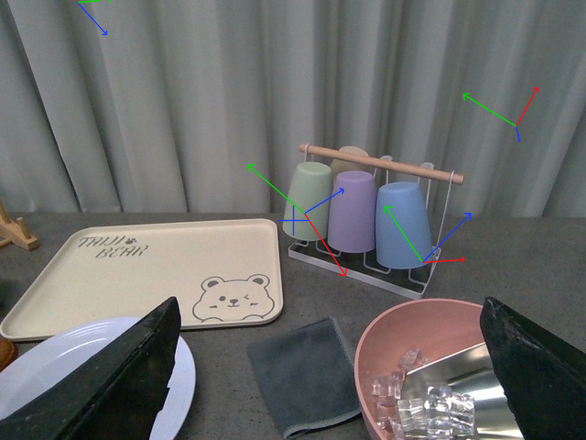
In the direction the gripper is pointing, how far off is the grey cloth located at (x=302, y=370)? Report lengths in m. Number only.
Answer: 0.206
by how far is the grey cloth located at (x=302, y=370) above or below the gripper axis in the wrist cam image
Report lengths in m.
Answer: down by 0.291
